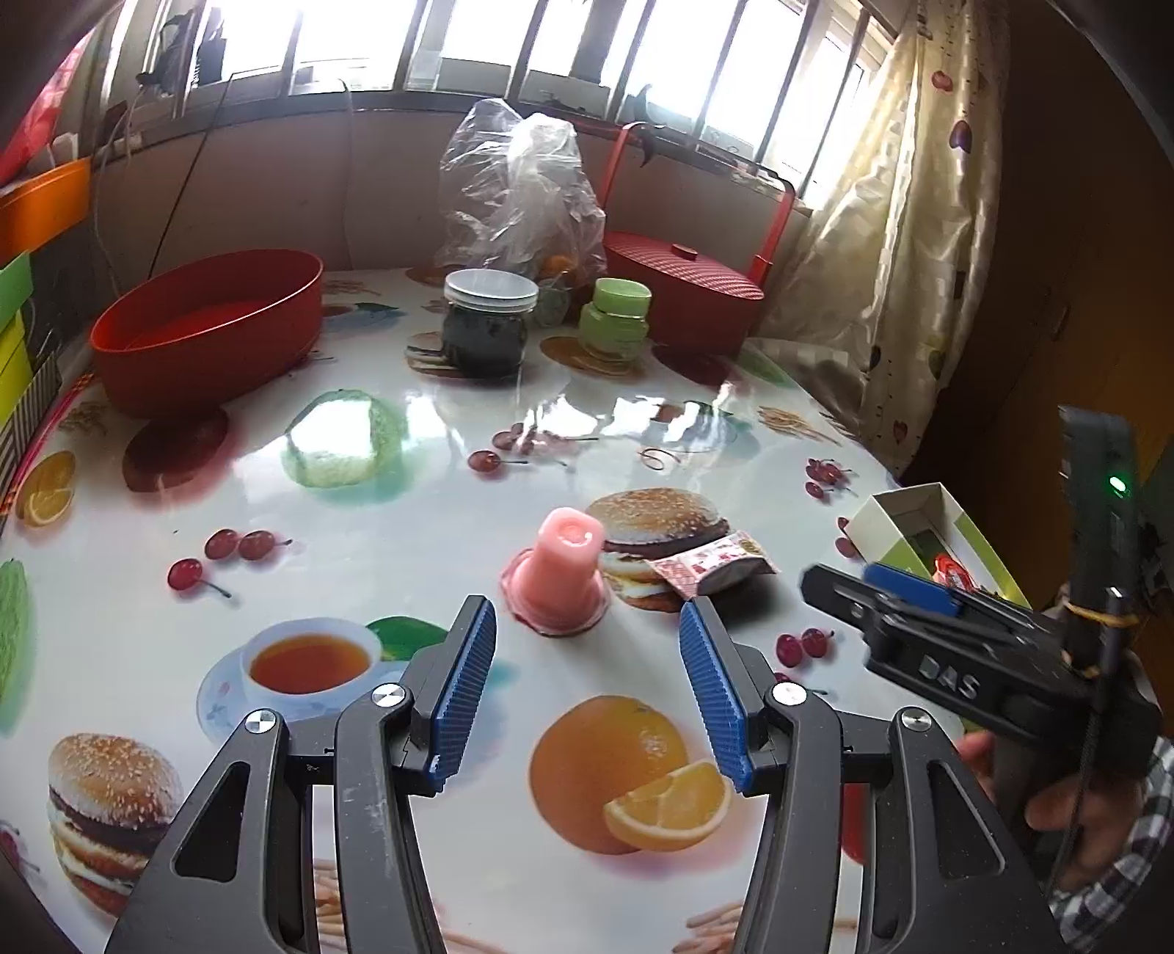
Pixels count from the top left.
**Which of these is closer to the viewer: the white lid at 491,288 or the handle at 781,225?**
The white lid, by the look of it.

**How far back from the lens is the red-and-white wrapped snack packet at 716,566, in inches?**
8.3 inches or so.

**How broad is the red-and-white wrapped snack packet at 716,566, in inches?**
1.0 inches

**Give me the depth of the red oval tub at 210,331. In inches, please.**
The camera is 7.5 inches from the red oval tub at 210,331.

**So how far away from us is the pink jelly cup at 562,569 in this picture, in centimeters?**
It's about 17.2 centimeters away.

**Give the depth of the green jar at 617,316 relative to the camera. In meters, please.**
About 0.360 meters from the camera.

